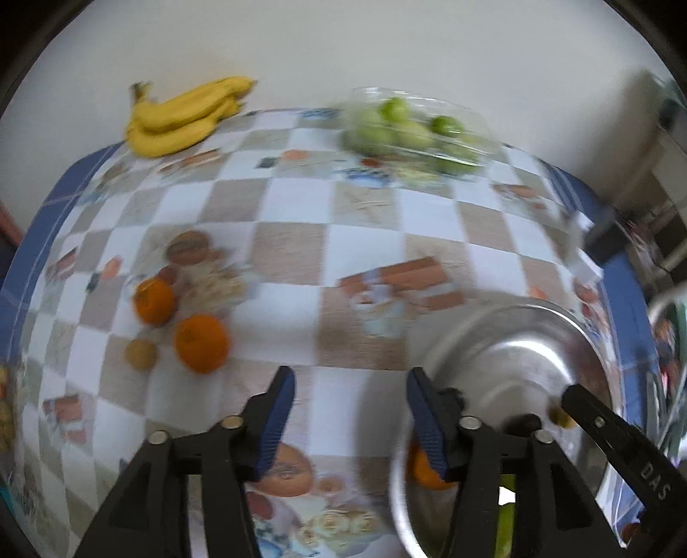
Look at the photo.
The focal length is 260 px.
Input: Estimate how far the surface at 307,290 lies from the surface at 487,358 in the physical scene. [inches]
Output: about 6 in
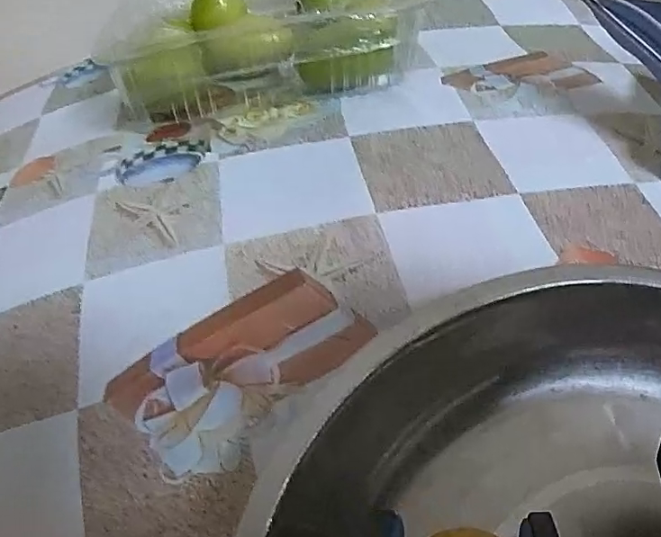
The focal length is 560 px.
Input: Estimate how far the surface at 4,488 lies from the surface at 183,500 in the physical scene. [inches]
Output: about 3 in
